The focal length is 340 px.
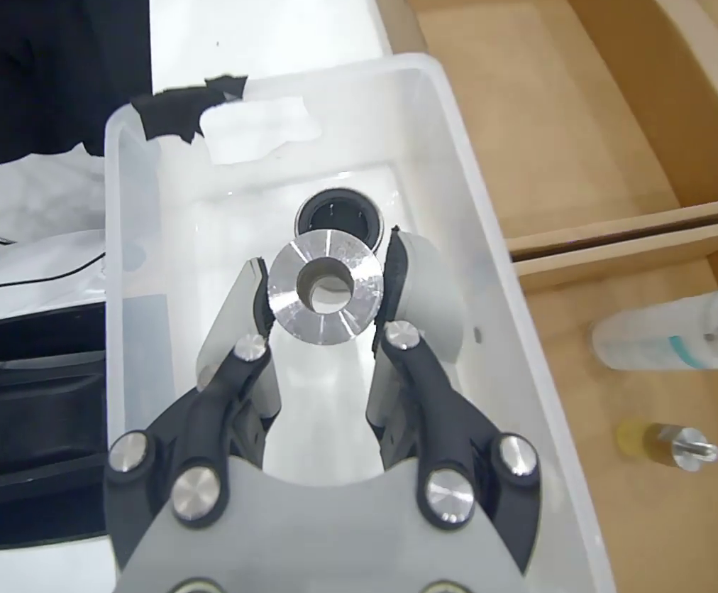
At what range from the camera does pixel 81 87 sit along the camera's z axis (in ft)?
1.171

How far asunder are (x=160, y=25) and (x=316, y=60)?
0.568ft

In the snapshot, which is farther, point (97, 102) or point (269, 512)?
point (97, 102)

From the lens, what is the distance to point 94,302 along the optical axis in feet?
1.549

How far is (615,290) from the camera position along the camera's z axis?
25.8cm

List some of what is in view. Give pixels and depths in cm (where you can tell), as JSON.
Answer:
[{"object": "clear plastic bin", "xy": [520, 354]}, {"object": "black bearing", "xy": [338, 217], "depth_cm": 20.8}, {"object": "white spray bottle", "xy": [691, 339], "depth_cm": 17.2}, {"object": "shiny metal ring", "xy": [326, 287]}, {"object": "small metal fitting", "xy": [665, 444], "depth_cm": 20.2}]

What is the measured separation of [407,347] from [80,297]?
56.5cm

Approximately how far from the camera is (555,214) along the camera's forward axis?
0.268 metres

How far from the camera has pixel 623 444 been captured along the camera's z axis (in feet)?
0.769

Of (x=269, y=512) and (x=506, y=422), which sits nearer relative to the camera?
(x=269, y=512)

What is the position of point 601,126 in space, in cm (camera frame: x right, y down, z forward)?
(21.6, -14.9, 28.4)

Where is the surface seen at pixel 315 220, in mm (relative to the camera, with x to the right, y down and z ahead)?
(-27, -46, 199)

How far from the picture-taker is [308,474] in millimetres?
234

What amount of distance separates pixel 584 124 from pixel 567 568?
31.9 cm

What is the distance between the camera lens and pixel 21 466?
0.468 metres

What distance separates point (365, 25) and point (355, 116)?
17.7 centimetres

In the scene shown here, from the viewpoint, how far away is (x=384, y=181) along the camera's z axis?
272 mm

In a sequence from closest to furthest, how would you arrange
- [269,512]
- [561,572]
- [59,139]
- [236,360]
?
1. [269,512]
2. [236,360]
3. [561,572]
4. [59,139]
